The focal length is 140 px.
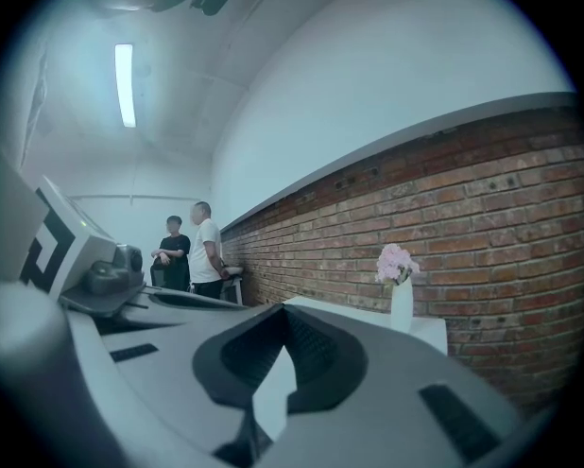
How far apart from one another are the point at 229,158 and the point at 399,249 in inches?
79.47

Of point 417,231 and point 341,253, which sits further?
point 341,253

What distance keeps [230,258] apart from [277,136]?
5.859ft

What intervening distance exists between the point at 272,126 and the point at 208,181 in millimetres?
2250

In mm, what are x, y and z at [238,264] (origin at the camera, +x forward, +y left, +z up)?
(1779, 697, -395)

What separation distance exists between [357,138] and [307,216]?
505 millimetres

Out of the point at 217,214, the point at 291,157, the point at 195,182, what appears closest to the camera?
the point at 291,157

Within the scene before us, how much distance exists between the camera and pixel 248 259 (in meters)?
1.548

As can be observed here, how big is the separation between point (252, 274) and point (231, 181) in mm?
1111

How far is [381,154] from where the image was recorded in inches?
21.02

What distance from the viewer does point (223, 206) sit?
1.784 m

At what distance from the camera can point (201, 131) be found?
1.918 metres

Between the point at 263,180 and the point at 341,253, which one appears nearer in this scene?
the point at 341,253

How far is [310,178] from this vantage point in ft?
2.378

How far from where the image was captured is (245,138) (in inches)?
50.43

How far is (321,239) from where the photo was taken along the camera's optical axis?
0.793 meters

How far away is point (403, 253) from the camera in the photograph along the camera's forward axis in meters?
0.355

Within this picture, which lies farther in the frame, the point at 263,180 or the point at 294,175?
the point at 263,180

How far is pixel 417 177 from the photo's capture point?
435 mm

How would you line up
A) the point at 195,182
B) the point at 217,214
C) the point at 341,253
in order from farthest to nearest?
the point at 195,182 → the point at 217,214 → the point at 341,253

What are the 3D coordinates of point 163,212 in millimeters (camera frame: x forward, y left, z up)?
(1929, 2194, 384)

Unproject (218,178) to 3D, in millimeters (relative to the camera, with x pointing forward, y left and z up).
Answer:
(2039, 1153, 888)

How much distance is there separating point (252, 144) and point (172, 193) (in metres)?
1.993
